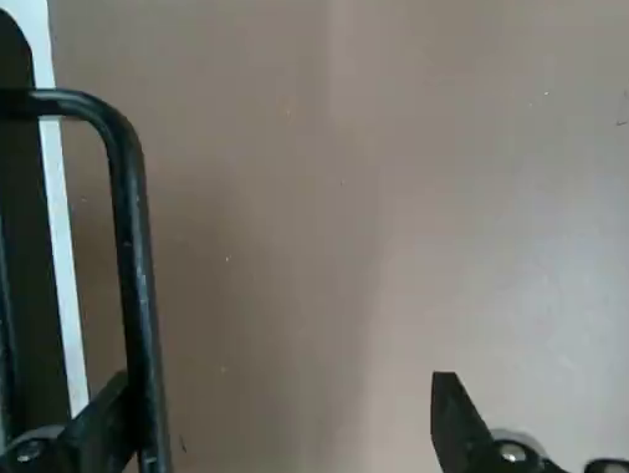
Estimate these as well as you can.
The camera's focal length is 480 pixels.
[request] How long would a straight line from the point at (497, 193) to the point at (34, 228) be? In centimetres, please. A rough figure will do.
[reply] 25 centimetres.
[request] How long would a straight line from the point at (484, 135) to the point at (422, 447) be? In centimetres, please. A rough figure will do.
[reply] 20 centimetres.
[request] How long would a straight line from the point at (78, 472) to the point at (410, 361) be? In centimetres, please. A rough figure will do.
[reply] 23 centimetres.
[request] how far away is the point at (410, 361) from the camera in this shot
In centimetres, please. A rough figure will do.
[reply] 30 centimetres.
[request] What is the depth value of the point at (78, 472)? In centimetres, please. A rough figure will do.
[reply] 10 centimetres.
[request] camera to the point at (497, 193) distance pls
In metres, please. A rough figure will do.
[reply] 0.29 metres.
